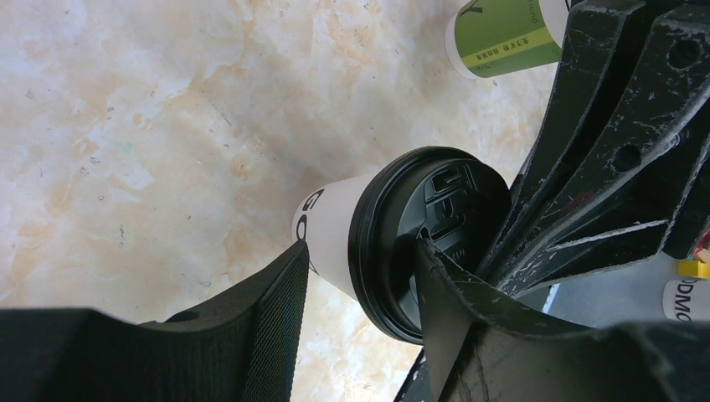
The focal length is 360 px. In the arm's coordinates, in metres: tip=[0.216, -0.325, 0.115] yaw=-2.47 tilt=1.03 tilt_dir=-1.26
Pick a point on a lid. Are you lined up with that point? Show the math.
Lid: at (402, 243)
Going straight down, the gripper lands at: (360, 248)
Offset right in the image ~ 0.010 m
Offset up in the image ~ 0.003 m
Image right, in the arm's axes = (cos(yaw), sin(yaw)) = (cos(-2.47), sin(-2.47)) = (-0.783, -0.622)
Image up, in the arm's axes = (-sin(yaw), cos(yaw)) = (0.622, -0.783)
Move = offset right * image right + offset up * image up = 0.010 * (-0.783, -0.622) + 0.003 * (0.622, -0.783) = (-0.006, -0.009) m
Target = tip + move = (0.216, -0.325) + (-0.006, -0.009) = (0.210, -0.334) m
Length of the move = sqrt((-0.006)**2 + (-0.009)**2) = 0.011 m
Lined up (within 0.02 m)? 0.011 < 0.02, so yes
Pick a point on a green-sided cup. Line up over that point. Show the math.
Green-sided cup: at (502, 33)
Going straight down, the gripper lands at: (360, 248)
Offset right in the image ~ 0.146 m
Offset up in the image ~ 0.151 m
Image right, in the arm's axes = (cos(yaw), sin(yaw)) = (cos(-2.47), sin(-2.47)) = (-0.783, -0.622)
Image up, in the arm's axes = (-sin(yaw), cos(yaw)) = (0.622, -0.783)
Move = offset right * image right + offset up * image up = 0.146 * (-0.783, -0.622) + 0.151 * (0.622, -0.783) = (-0.020, -0.209) m
Target = tip + move = (0.216, -0.325) + (-0.020, -0.209) = (0.196, -0.534) m
Length of the move = sqrt((-0.020)**2 + (-0.209)**2) = 0.210 m
Already lined up (within 0.02 m)? 0.210 >= 0.02, so no
